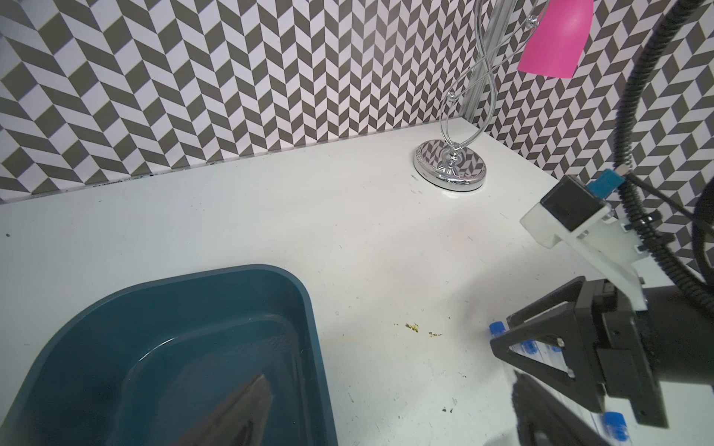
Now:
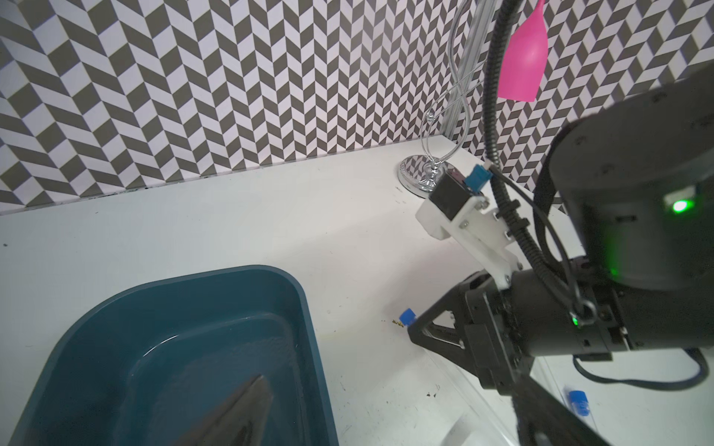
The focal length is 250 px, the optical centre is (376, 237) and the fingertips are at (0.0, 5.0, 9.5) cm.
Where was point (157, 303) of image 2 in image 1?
[153, 303]
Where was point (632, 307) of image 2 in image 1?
out of view
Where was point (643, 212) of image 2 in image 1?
out of view
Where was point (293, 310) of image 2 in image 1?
[296, 311]
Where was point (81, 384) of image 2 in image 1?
[72, 390]
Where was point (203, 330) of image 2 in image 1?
[203, 331]
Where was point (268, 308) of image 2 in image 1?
[270, 309]
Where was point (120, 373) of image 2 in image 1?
[115, 376]
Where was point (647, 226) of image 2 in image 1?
out of view
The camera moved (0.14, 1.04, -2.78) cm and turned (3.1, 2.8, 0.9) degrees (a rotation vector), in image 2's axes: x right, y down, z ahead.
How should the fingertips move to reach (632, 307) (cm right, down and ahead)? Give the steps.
Same point in image 1: out of view, so can't triangulate
Estimated depth ≈ 12.8 cm
Right of the camera ≈ 13.1 cm
Down from the camera ≈ 3.3 cm
Offset = (right, down, depth) - fingertips = (13.1, 3.3, 12.8) - (0.0, 5.0, 9.5) = (13.1, -1.7, 3.3) cm
Would closing now pinch that exact spot? no
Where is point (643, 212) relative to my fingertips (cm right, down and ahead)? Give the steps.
Same point in image 1: out of view, so can't triangulate
Estimated depth ≈ 9.2 cm
Right of the camera = (x - centre x) * depth / focal length = (643 - 376) * 9.2 / 250 = 9.8 cm
Down from the camera = (y - centre y) * depth / focal length = (212 - 237) * 9.2 / 250 = -0.9 cm
Offset = (right, down, depth) - fingertips = (9.8, -0.9, 9.2) - (0.0, 5.0, 9.5) = (9.8, -5.9, -0.3) cm
Would closing now pinch that exact spot? no
